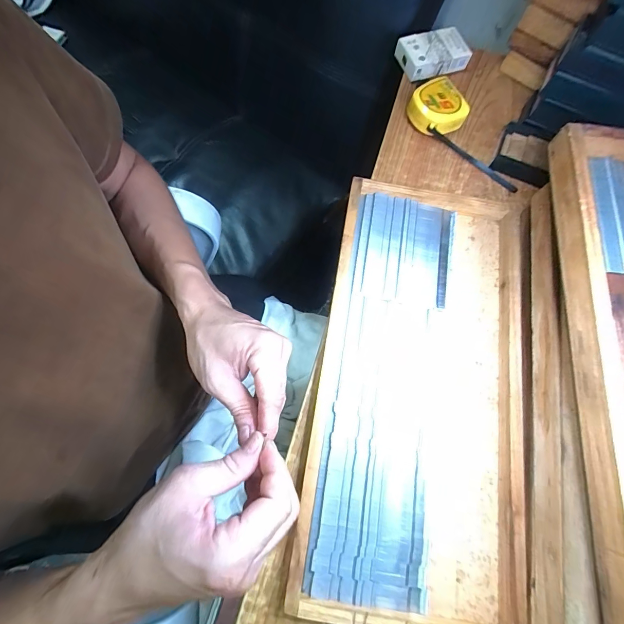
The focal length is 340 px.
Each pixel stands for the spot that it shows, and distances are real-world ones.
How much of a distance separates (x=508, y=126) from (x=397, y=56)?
188 mm

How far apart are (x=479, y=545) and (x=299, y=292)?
61.4cm

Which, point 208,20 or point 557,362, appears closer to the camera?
point 557,362

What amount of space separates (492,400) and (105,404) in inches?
14.65

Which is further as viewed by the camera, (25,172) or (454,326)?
(454,326)

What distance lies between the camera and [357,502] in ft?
1.03

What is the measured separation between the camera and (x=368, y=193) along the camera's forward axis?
0.41 metres

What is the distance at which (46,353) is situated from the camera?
22.7 cm

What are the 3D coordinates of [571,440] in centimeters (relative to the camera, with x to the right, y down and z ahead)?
(20.9, 10.4, 27.4)

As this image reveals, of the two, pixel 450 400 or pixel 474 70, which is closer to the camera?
pixel 450 400

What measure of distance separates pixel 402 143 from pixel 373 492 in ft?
1.39

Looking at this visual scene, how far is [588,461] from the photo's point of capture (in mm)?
242

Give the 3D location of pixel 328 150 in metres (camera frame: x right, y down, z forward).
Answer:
(0.050, -0.479, 1.012)

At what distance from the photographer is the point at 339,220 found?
83.7 cm

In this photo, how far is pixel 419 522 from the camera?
0.32 metres

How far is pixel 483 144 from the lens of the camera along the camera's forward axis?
45.4 cm

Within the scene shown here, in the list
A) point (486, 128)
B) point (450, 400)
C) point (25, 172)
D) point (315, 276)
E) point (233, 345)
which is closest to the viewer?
point (25, 172)

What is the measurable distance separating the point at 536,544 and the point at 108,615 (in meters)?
0.33

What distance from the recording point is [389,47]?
2.222 feet

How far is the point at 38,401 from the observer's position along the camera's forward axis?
8.94 inches

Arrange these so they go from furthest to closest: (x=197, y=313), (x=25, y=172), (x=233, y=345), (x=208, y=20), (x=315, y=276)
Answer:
1. (x=208, y=20)
2. (x=315, y=276)
3. (x=197, y=313)
4. (x=233, y=345)
5. (x=25, y=172)

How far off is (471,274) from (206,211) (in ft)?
1.34

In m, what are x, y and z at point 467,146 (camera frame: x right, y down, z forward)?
(0.208, -0.222, 0.457)
